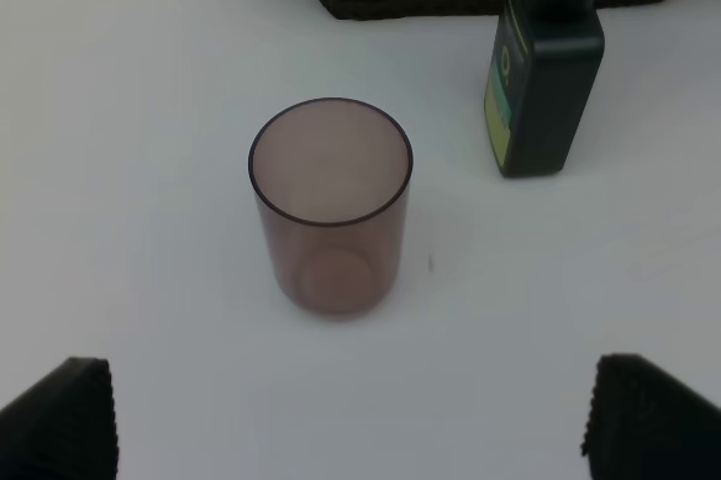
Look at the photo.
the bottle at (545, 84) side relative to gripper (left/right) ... Right
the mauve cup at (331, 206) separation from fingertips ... 10.2 inches
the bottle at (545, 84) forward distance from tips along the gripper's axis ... 9.6 inches
